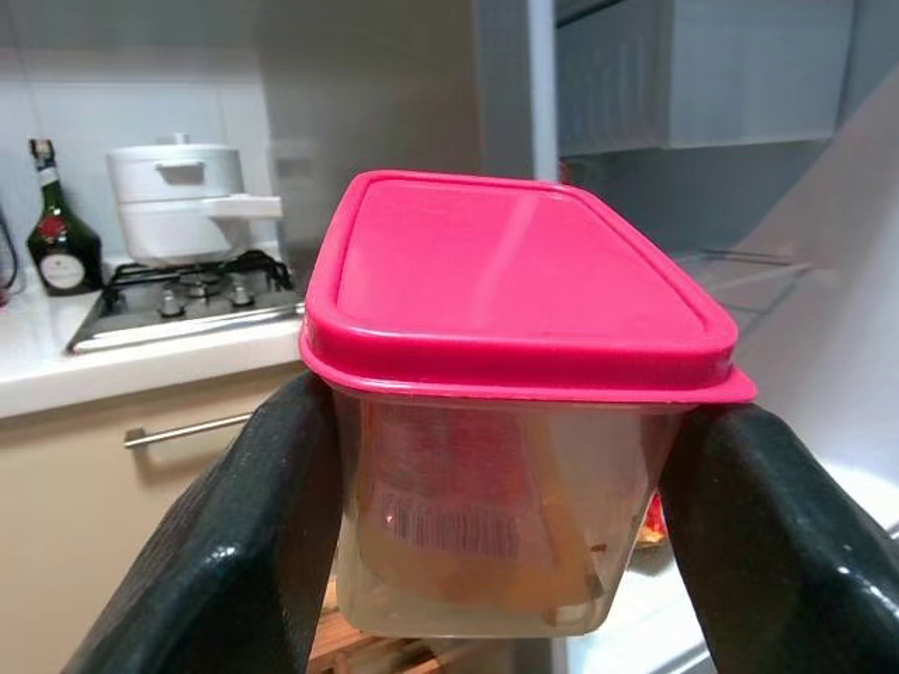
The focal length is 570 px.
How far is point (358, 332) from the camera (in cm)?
7.2
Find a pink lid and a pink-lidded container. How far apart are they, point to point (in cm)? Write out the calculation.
Pink lid: pixel (563, 308), depth ~ 8.4 cm
Pink-lidded container: pixel (513, 351), depth ~ 7.2 cm
Gap across the image ~ 1.1 cm
Depth gap = 8.4 - 7.2 = 1.2 cm
Total distance = sqrt(gap across the image**2 + depth gap**2) = sqrt(1.1**2 + 1.2**2) = 1.6 cm
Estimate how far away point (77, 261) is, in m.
0.929
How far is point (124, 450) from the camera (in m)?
0.608
